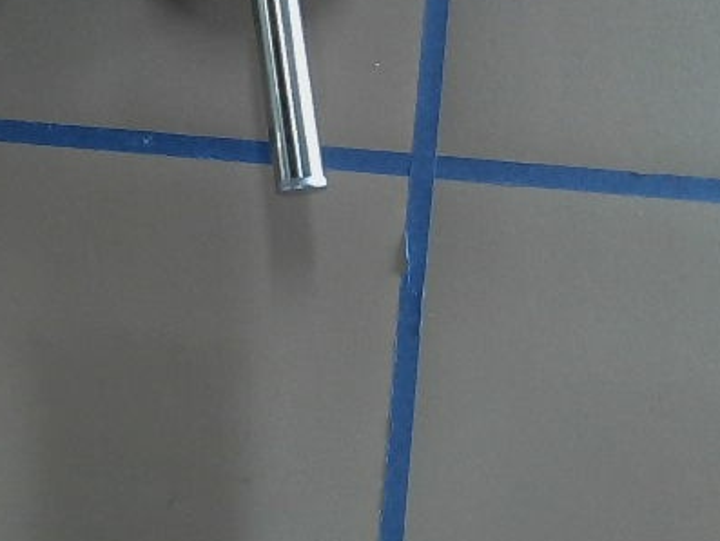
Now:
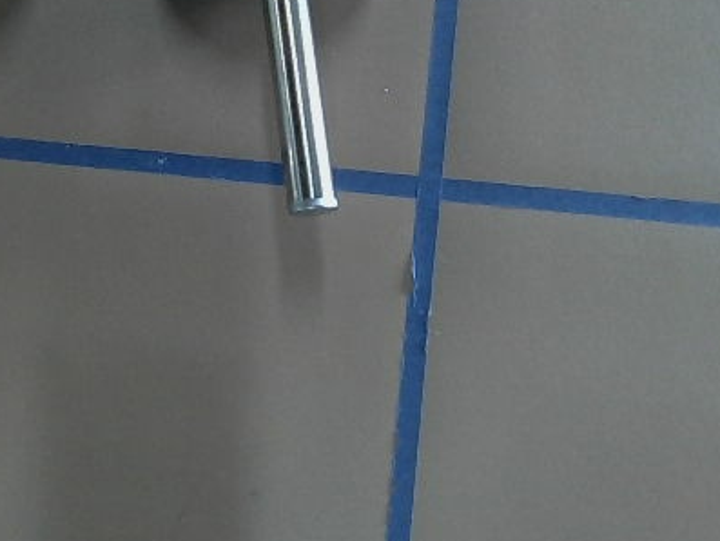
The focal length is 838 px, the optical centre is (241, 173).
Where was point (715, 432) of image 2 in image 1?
[716, 413]
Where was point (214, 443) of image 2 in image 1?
[204, 429]
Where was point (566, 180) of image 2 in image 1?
[564, 156]
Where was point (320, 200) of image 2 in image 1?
[308, 179]
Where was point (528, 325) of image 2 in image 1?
[525, 306]
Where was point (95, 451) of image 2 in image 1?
[82, 438]
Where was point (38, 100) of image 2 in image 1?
[19, 79]
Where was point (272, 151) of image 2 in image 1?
[260, 129]
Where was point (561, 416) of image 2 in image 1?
[558, 398]
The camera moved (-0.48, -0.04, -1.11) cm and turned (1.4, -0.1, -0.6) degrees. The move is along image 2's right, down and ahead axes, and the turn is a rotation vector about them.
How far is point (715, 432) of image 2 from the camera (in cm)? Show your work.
Same point in image 1: (716, 413)
Lens distortion: small
With the camera's turn undone = (716, 413) rotated by (-1.4, 0.1, 0.6) degrees = (719, 441)
Disparity in y = 441 - 432 = 9 px, too small to triangulate
Depth ≈ 35.1 cm
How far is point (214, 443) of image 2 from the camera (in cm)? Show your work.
Same point in image 1: (204, 429)
Lens distortion: small
With the camera's turn undone = (204, 429) rotated by (-1.4, 0.1, 0.6) degrees = (202, 451)
Disparity in x = 202 - 214 = -12 px
Pixels from centre = 202 - 241 = -39 px
Depth = (focal length × move right - pixels from centre × move ahead) / disparity = (838 × (-0.48) - (-39) × (-1.11)) / (-12) = (-402.24 - 43.29) / (-12) = -445.53 / (-12) = 37.1 cm
